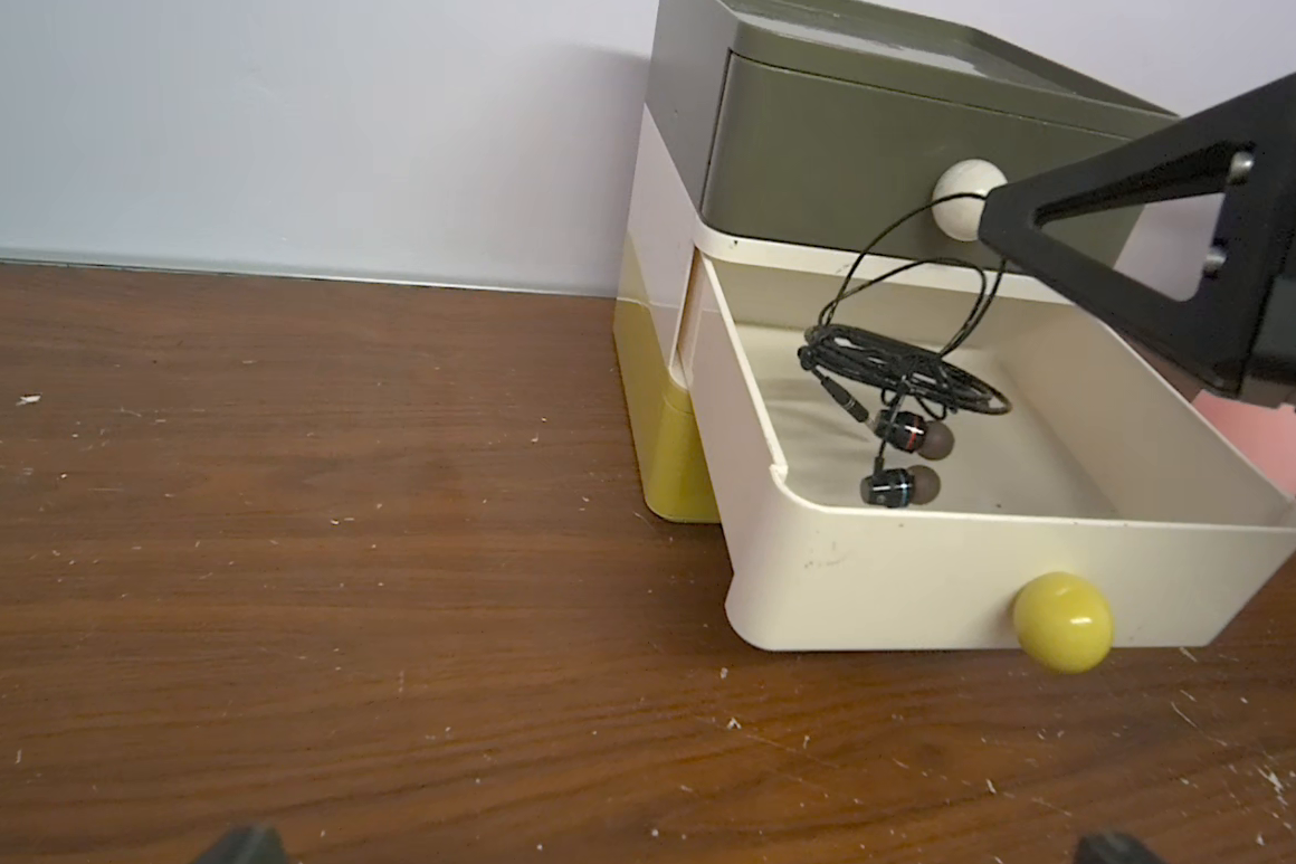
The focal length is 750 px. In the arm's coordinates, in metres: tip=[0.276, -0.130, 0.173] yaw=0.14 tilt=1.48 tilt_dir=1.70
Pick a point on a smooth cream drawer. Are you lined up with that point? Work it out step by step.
Smooth cream drawer: pixel (899, 598)
Spot straight below the gripper: below the image
Offset right in the image ≈ 0.077 m
Offset up in the image ≈ 0.119 m
Image right, in the arm's axes = (cos(yaw), sin(yaw)) = (cos(0.14), sin(0.14)) = (0.990, 0.140)
Image up, in the arm's axes = (-sin(yaw), cos(yaw)) = (-0.140, 0.990)
Move = offset right × image right + offset up × image up = 0.077 × (0.990, 0.140) + 0.119 × (-0.140, 0.990) = (0.060, 0.129) m
Target = tip + move = (0.276, -0.130) + (0.060, 0.129) = (0.336, -0.001) m
Distance to move = √(0.060² + 0.129²) = 0.142 m
Lined up (within 0.02 m)? 0.142 ≥ 0.02, so no
